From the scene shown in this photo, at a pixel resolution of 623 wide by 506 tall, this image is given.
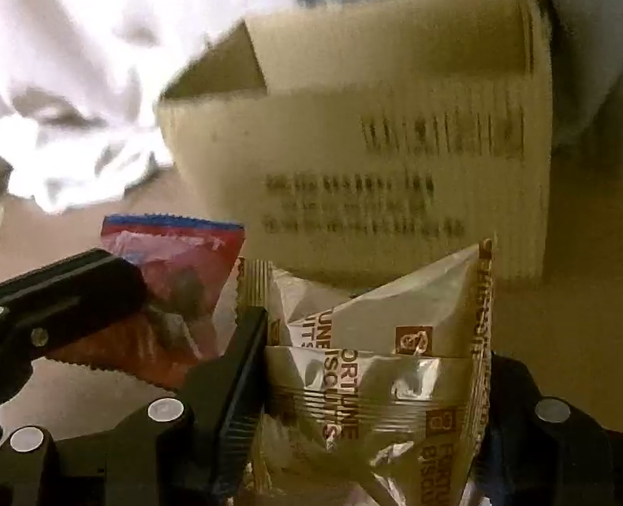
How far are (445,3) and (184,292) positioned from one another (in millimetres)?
275

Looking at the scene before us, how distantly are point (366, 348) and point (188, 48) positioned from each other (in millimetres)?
377

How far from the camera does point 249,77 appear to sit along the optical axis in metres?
0.379

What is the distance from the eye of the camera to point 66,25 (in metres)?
0.423

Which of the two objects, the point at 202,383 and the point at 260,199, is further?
the point at 260,199

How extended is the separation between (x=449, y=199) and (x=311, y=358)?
0.609 ft

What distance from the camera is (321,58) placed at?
0.366 m

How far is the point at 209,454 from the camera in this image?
7.0cm

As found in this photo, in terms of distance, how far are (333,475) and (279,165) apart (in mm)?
206

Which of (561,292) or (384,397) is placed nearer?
(384,397)

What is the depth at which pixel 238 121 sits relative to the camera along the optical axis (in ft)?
0.848

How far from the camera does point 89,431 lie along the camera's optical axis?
29.7 cm

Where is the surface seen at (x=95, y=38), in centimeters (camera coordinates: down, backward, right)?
(-21.8, -44.3, -23.6)

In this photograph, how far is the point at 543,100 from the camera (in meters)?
0.195

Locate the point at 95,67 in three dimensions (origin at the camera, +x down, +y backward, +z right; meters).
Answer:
(-0.193, -0.466, -0.240)

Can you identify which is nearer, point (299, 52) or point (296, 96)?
point (296, 96)

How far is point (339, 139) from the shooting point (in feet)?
0.807

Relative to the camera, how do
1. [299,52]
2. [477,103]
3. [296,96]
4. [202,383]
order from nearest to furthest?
[202,383] → [477,103] → [296,96] → [299,52]

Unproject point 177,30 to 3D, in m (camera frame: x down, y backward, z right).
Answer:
(-0.185, -0.372, -0.118)

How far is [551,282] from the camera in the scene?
28.5cm

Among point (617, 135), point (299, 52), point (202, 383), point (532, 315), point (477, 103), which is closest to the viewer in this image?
point (202, 383)

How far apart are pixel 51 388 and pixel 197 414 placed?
326mm

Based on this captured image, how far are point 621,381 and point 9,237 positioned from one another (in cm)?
62.5
